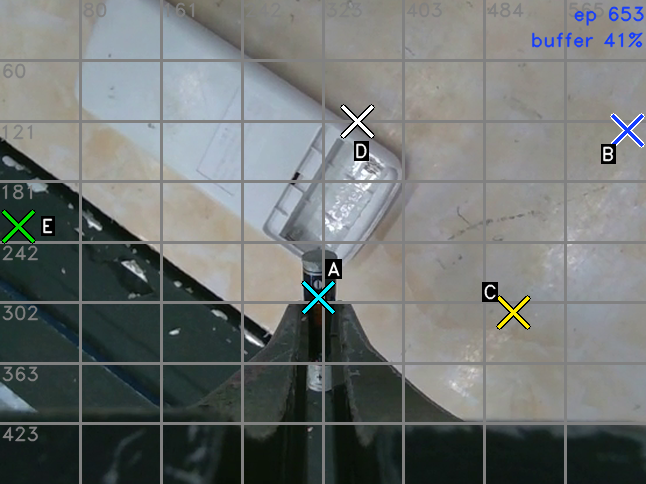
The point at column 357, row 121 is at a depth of 0.19 metres.
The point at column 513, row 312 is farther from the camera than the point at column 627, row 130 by 0.03 metres.
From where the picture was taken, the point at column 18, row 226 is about 0.25 metres away.
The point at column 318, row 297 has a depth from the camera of 0.14 metres.
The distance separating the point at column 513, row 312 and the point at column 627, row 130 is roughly 0.08 metres.
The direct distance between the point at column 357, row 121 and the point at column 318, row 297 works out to 0.08 metres.
